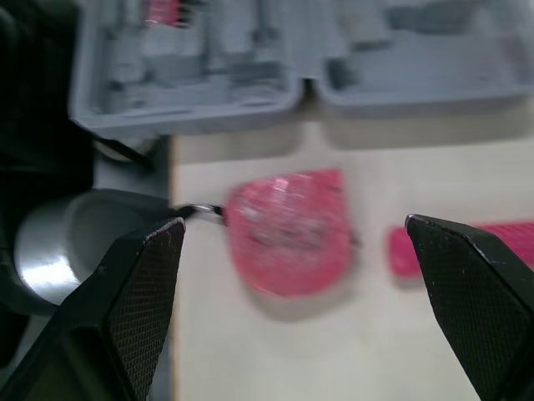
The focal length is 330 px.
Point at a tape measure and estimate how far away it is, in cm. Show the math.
Pixel: (288, 234)
Opposite edges: (257, 180), (277, 296)
Span in pixels = √((277 - 257)² + (296 - 180)²) = 118 px
Real span ≈ 5.5 cm
Distance = focal length × real span / span in pixels = 330 × 5.5 / 118 = 15.4 cm
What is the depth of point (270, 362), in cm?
14.8
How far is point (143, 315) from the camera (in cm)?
6.9
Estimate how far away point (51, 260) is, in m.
0.213
